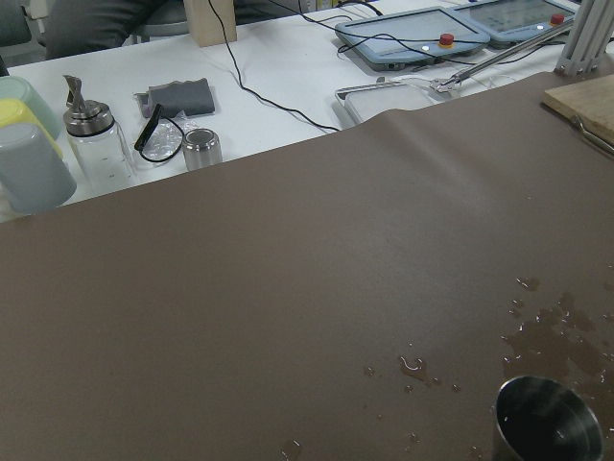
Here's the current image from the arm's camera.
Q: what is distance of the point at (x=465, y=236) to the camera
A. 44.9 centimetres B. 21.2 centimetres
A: A
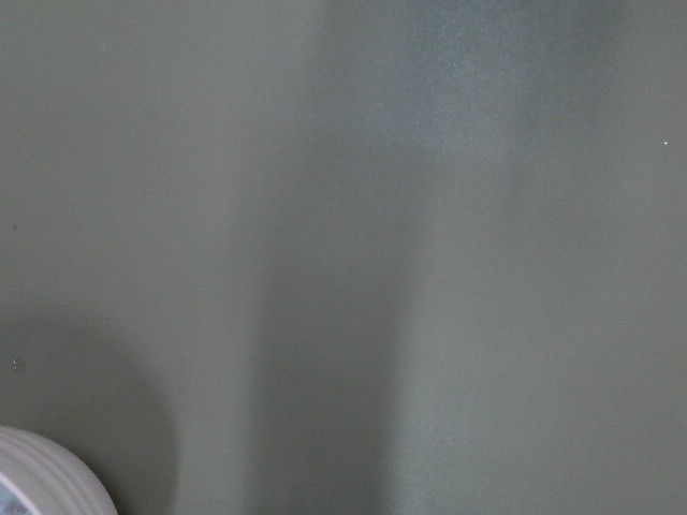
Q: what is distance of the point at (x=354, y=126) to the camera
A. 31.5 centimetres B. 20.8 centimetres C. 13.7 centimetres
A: A
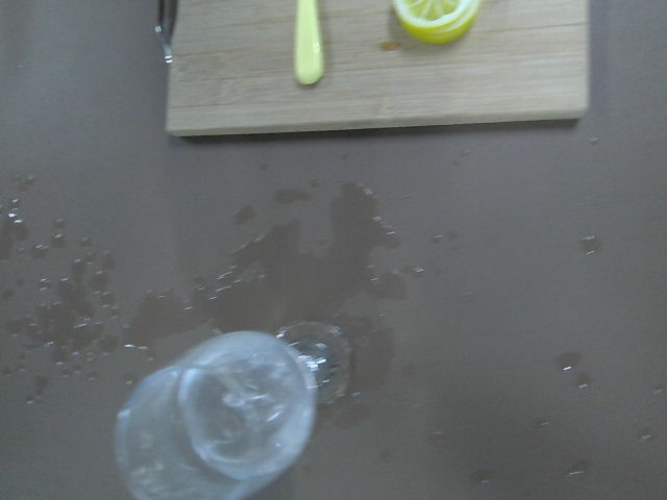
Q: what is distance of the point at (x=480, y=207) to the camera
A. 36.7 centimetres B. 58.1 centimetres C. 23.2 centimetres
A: A
